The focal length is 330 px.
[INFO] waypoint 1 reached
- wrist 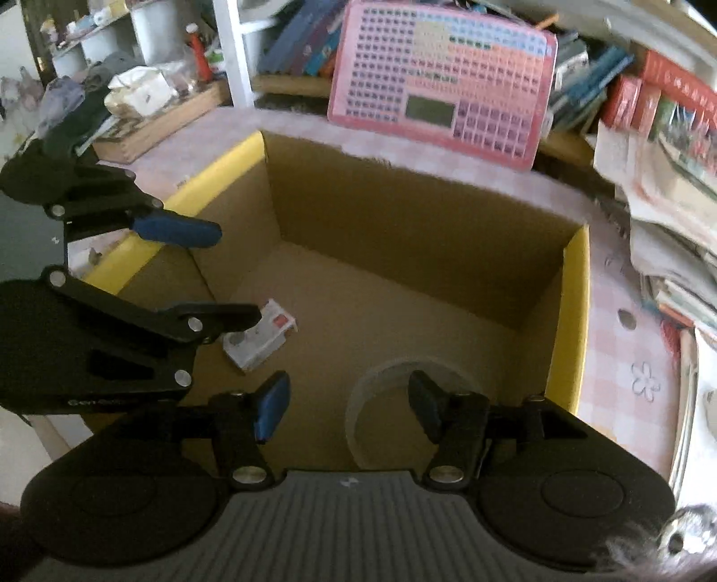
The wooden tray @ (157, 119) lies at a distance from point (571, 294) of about 64 cm.
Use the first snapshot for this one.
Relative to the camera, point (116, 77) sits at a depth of 45 cm.
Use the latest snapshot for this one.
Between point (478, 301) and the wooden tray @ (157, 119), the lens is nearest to point (478, 301).
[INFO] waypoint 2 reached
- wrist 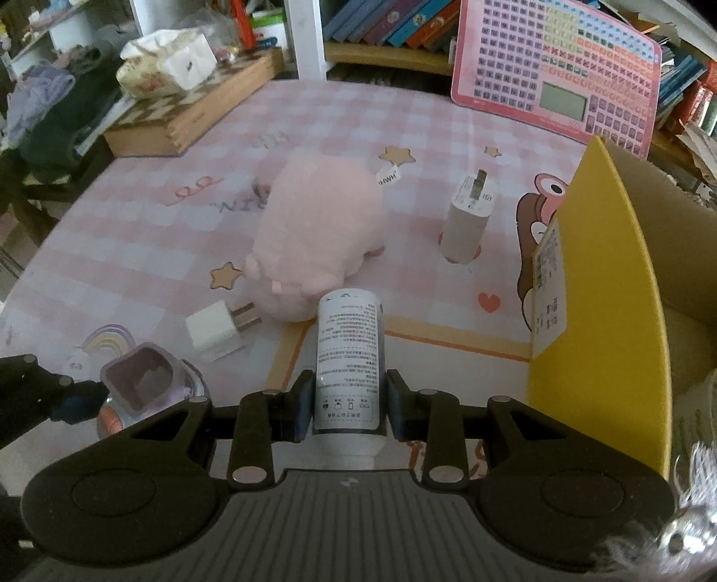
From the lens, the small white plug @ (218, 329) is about 19 cm away.
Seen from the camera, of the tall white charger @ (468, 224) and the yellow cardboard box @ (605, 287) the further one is the tall white charger.
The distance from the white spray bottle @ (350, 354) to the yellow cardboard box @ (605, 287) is 12 cm.
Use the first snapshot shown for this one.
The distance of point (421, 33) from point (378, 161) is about 34 cm.
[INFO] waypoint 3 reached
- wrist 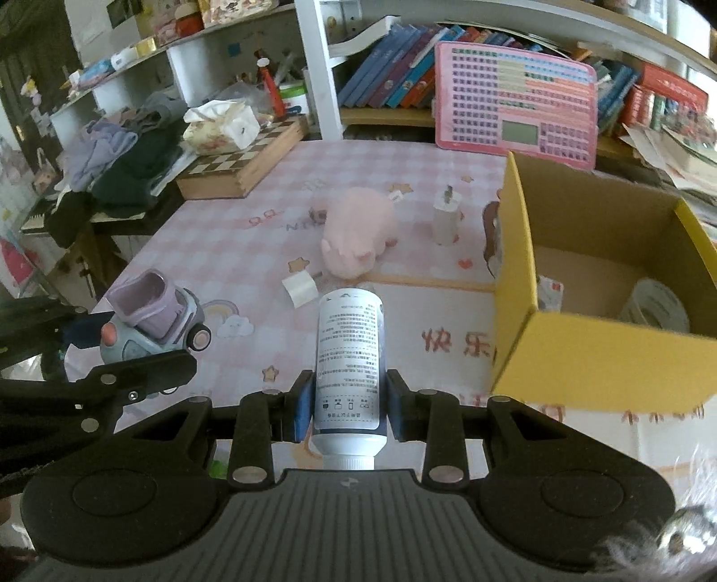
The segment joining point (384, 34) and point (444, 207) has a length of 41 cm.
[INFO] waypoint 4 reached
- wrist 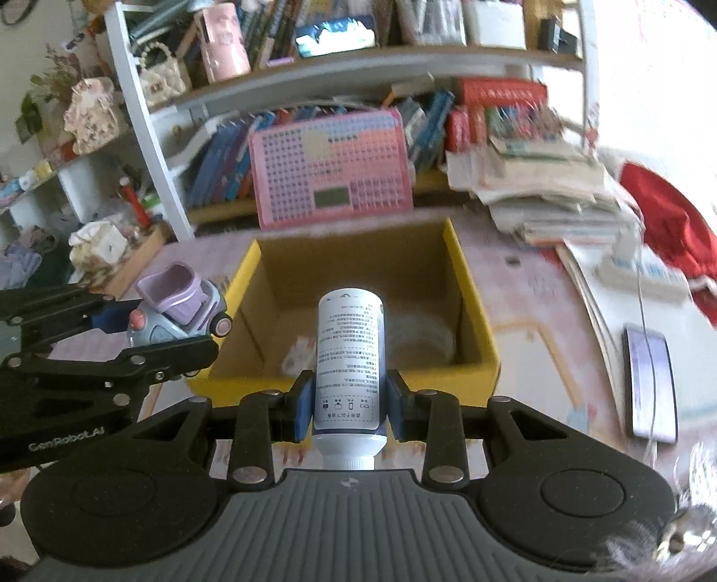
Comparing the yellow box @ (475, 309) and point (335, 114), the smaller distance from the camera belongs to the yellow box @ (475, 309).
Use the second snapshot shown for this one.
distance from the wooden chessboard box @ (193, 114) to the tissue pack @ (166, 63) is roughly 9 cm
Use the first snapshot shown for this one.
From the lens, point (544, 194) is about 36 cm away.
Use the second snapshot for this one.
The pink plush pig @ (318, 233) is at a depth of 17 cm.
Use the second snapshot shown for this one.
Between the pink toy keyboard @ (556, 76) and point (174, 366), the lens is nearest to point (174, 366).
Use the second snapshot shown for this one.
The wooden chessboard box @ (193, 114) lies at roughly 33 cm from the camera.
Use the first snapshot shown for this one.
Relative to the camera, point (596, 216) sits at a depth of 34 cm.
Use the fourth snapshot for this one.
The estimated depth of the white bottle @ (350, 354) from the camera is 13 cm.
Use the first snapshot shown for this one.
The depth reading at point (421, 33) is 35 cm.
